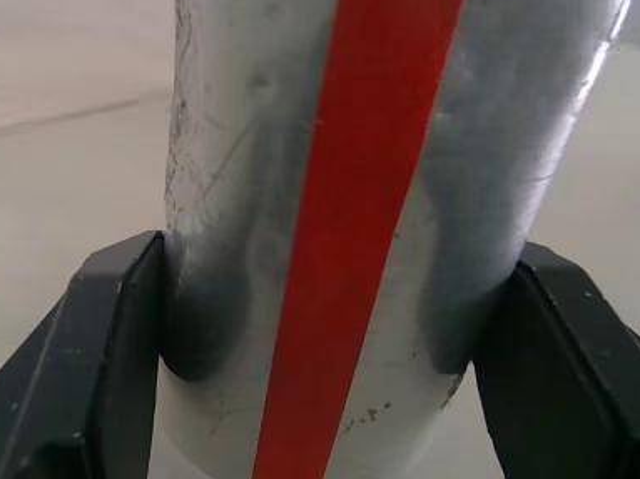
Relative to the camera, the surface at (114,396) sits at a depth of 6.5 centimeters.
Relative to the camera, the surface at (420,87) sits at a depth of 6.1 centimeters.
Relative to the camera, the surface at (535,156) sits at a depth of 7.0 centimeters.
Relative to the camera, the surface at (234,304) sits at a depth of 7.6 centimeters.
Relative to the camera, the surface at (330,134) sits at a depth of 6.3 centimeters.
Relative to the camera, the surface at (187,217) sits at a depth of 7.5 centimeters.
